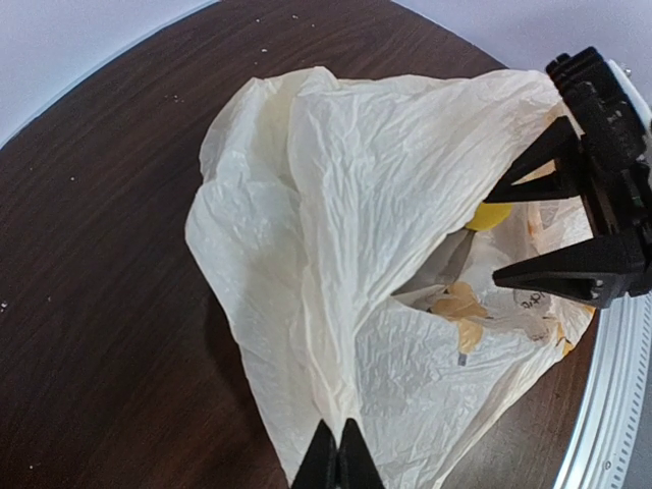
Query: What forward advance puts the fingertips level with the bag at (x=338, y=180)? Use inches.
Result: about 2.5 in
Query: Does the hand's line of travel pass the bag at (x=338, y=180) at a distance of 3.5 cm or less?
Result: no
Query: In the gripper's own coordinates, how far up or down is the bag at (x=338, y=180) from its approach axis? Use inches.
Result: 2.4 in up
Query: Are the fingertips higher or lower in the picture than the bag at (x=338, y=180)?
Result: lower
